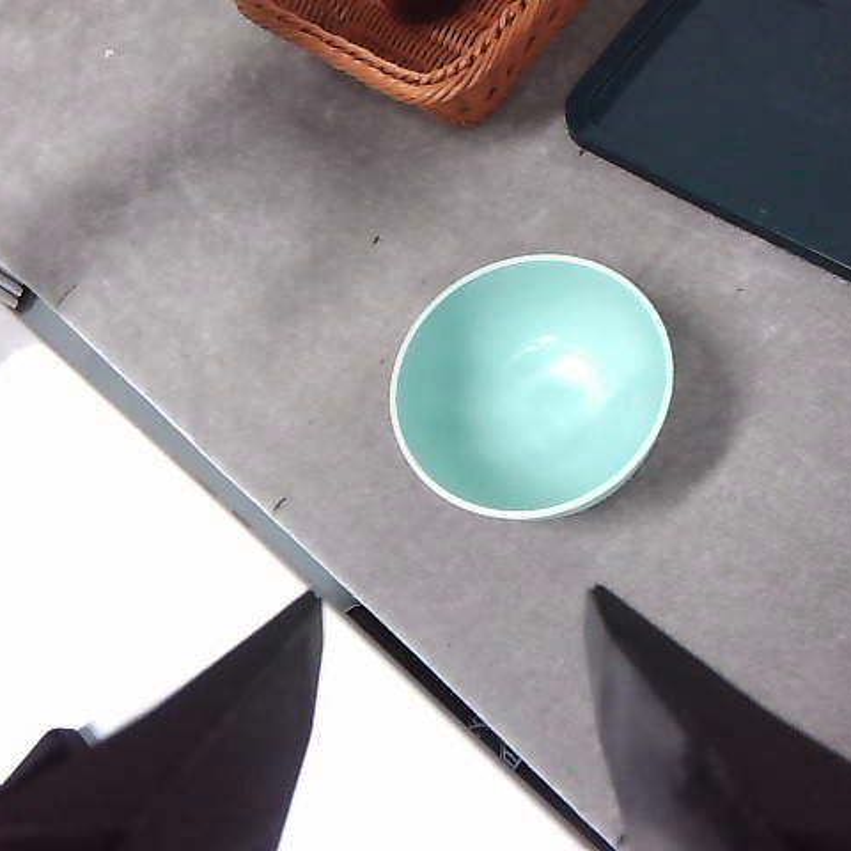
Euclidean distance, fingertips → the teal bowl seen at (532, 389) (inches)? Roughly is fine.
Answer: roughly 11 inches
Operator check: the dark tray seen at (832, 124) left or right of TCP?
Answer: Right, that's it.
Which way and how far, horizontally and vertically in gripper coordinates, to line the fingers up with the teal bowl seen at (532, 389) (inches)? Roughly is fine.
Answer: Shift 2 inches to the right and 2 inches down.
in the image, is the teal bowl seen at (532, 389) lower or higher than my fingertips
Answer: In the image, the teal bowl seen at (532, 389) appears higher than the fingertips.
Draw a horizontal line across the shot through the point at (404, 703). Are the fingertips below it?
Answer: No.
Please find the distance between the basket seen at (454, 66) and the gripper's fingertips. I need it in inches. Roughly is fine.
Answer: The basket seen at (454, 66) is 13 inches away.
